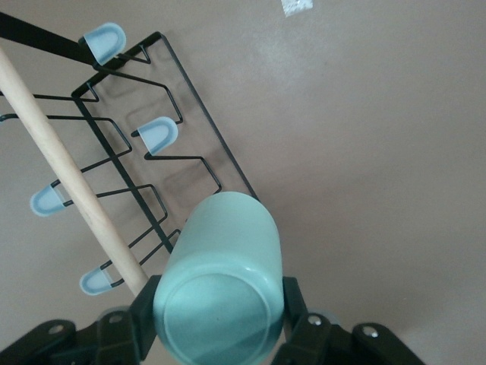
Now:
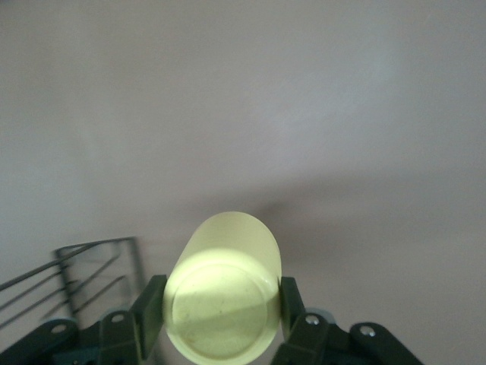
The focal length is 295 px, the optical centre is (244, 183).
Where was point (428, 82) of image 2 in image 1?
out of view
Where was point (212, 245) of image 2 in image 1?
moved
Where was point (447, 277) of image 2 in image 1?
out of view
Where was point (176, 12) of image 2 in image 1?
out of view
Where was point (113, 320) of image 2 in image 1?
on the gripper
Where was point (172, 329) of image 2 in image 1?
moved
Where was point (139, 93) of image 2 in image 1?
out of view
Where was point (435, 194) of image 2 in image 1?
out of view
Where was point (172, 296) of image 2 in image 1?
moved
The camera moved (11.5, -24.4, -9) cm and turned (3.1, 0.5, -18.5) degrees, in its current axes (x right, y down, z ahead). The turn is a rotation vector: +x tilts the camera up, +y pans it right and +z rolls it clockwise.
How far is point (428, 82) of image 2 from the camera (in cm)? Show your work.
In image 1: out of view, so can't triangulate
Estimated depth ≈ 33.7 cm
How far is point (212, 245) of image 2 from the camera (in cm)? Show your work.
In image 1: it moved, so can't triangulate
Estimated depth ≈ 14.4 cm
